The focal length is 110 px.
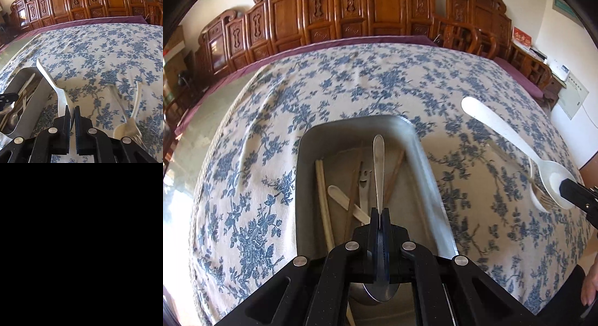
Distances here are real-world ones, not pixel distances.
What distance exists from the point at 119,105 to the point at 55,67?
0.823 feet

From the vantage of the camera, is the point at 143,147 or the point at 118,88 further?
the point at 118,88

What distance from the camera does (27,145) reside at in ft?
0.206

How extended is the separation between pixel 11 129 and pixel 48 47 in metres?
0.413

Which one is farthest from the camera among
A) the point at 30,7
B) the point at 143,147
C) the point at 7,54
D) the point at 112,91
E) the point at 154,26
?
the point at 30,7

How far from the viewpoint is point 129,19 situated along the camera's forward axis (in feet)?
2.908

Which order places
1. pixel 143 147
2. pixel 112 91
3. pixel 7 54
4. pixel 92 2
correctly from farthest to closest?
pixel 92 2
pixel 7 54
pixel 112 91
pixel 143 147

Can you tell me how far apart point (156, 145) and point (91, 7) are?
1.345 meters

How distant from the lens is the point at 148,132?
167mm

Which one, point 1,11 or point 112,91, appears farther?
point 1,11

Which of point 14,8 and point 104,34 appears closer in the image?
point 104,34

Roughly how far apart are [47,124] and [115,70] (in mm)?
227

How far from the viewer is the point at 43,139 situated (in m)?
0.064

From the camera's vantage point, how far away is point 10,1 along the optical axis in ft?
4.056

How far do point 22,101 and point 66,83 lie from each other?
0.148 metres

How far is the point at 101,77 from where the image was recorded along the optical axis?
0.295 meters

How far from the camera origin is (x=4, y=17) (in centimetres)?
143.2

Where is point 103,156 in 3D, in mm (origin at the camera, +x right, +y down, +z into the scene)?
(14, 43, 52)

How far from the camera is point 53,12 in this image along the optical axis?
123.0 centimetres

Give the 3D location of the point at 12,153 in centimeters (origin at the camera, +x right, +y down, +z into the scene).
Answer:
(-4.1, 4.5, 4.6)

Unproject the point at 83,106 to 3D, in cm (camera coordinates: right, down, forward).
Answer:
(0.5, 5.6, 24.5)

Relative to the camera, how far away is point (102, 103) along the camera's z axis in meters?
0.240

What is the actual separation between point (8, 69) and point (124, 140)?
0.585m
